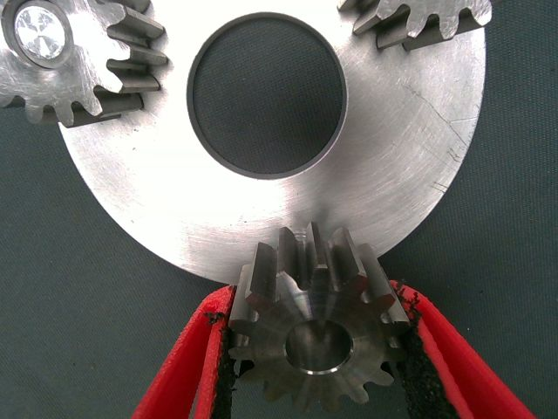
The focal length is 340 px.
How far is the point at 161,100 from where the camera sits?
105mm

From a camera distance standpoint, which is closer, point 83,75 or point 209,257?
point 83,75

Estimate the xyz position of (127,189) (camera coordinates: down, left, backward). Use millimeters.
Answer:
(-5, 54, -115)

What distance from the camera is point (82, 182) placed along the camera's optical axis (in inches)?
4.73

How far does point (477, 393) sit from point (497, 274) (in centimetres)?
8.8

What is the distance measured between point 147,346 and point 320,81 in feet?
0.427

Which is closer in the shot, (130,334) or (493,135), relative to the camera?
(493,135)

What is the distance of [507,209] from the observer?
0.125 meters

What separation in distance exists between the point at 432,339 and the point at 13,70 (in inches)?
4.45

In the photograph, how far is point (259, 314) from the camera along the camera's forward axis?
75 mm

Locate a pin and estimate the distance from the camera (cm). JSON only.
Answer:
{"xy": [40, 31], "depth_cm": 7.6}

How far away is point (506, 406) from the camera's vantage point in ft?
0.192

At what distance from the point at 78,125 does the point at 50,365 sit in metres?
0.126

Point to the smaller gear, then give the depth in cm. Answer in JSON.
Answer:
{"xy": [316, 337], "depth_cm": 8.1}

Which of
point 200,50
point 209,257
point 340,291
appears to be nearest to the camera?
point 340,291

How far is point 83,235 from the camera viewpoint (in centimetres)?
12.8

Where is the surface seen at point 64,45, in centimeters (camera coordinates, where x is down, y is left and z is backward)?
(-3.6, 5.1, -7.6)

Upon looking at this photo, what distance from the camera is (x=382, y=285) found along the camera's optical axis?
0.077 metres

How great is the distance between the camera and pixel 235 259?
125 millimetres
